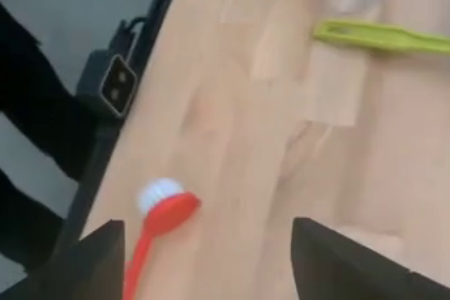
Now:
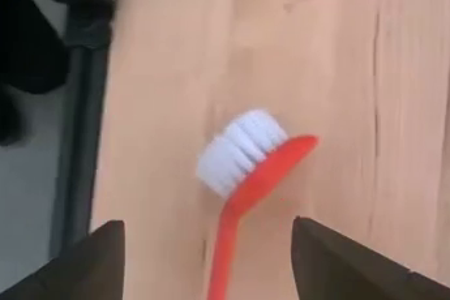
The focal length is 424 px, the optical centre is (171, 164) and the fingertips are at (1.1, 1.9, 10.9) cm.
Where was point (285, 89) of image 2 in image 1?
[195, 176]
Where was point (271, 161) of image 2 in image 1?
[171, 203]
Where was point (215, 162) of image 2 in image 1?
[144, 197]
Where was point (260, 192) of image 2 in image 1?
[168, 223]
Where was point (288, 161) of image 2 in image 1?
[184, 208]
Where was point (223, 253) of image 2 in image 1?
[139, 256]
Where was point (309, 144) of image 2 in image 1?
[196, 202]
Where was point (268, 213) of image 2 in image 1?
[173, 238]
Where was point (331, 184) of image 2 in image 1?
[209, 228]
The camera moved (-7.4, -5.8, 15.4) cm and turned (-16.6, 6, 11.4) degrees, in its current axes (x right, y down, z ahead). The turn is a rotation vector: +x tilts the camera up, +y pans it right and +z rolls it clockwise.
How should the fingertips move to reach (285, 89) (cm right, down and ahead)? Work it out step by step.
In image 1: (195, 176)
Lens distortion: small
Without the rotation = (195, 176) rotated by (16.6, -6, -11.4) degrees = (140, 51)
Disparity in x = 140 - 285 = -145 px
Pixels from centre = 140 - 171 = -31 px
Depth = (focal length * move right - pixels from centre * move ahead) / disparity = (424 * (-7.4) - (-31) * 15.4) / (-145) = (-3137.6 - (-477.4)) / (-145) = -2660.2 / (-145) = 18.3 cm
Right of the camera = (x - centre x) * depth / focal length = (285 - 171) * 18.3 / 424 = 4.9 cm
Down from the camera = (y - centre y) * depth / focal length = (89 - 164) * 18.3 / 424 = -3.2 cm
From the fingertips = (right, down, depth) - fingertips = (4.9, -3.2, 18.3) - (1.1, 1.9, 10.9) = (3.8, -5.1, 7.4) cm
Between the fingers? no
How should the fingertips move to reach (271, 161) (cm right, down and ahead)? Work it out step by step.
In image 1: (171, 203)
Lens distortion: small
Without the rotation = (171, 203) rotated by (16.6, -6, -11.4) degrees = (122, 83)
Disparity in x = 122 - 271 = -149 px
Pixels from centre = 122 - 171 = -49 px
Depth = (focal length * move right - pixels from centre * move ahead) / disparity = (424 * (-7.4) - (-49) * 15.4) / (-149) = (-3137.6 - (-754.6)) / (-149) = -2383 / (-149) = 16.0 cm
Right of the camera = (x - centre x) * depth / focal length = (271 - 171) * 16.0 / 424 = 3.8 cm
Down from the camera = (y - centre y) * depth / focal length = (161 - 164) * 16.0 / 424 = -0.1 cm
From the fingertips = (right, down, depth) - fingertips = (3.8, -0.1, 16.0) - (1.1, 1.9, 10.9) = (2.7, -2.0, 5.1) cm
Between the fingers? no
